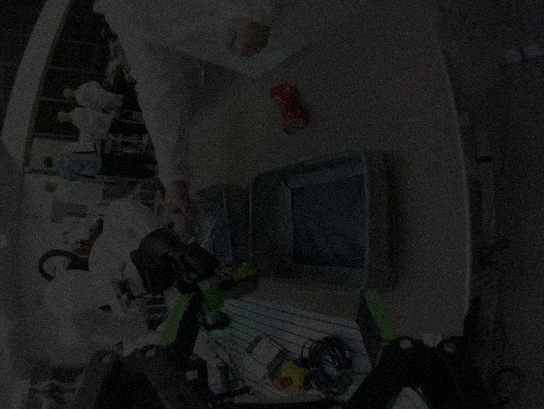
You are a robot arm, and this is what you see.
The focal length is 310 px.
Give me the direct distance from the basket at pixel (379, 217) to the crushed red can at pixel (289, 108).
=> Estimated: 329 mm.
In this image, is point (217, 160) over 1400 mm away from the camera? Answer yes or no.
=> no
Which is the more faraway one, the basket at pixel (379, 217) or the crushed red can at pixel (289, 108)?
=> It would be the crushed red can.
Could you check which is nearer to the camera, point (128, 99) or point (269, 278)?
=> Point (269, 278), I think.
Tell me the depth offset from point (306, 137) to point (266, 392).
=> by 248 mm
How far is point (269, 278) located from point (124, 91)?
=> I get 5385 mm.
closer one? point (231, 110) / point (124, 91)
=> Point (231, 110), I think.
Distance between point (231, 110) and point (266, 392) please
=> 922 mm or so.
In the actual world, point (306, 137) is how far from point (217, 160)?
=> Approximately 406 mm.
